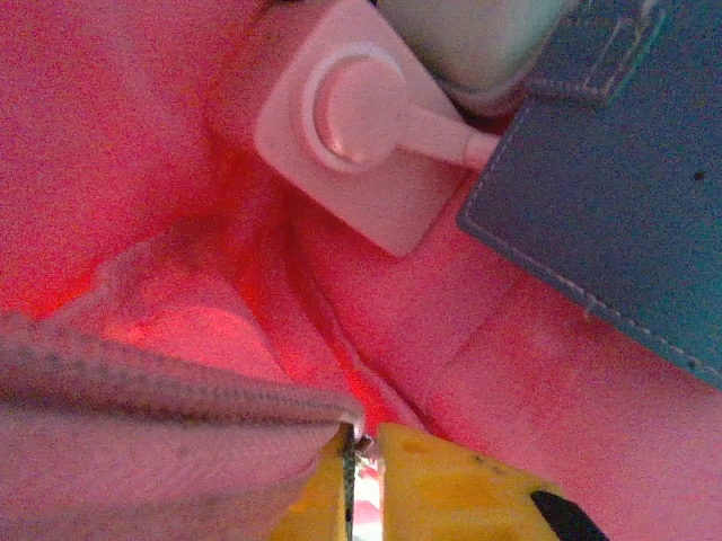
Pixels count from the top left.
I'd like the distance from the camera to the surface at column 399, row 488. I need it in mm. 65 millimetres
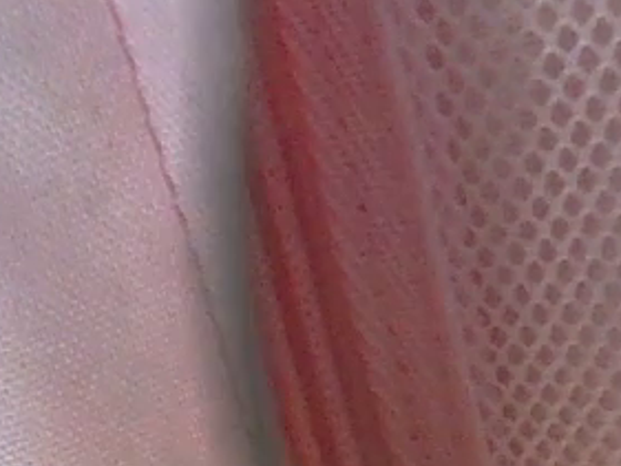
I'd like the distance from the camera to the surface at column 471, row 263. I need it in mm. 83 millimetres
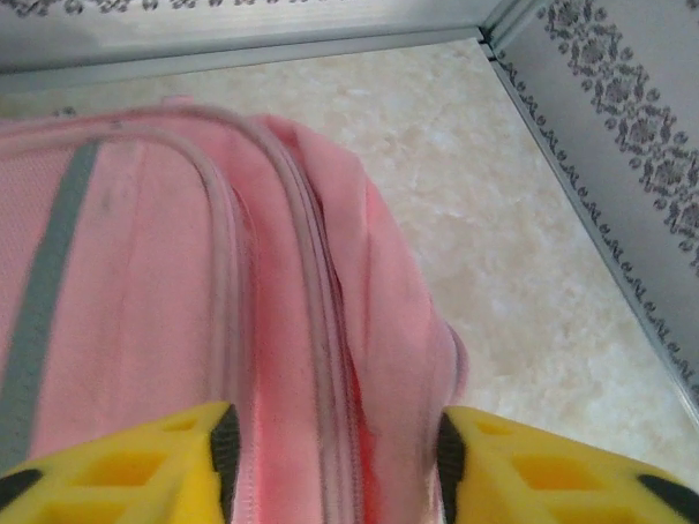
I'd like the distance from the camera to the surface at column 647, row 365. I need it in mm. 533 millimetres
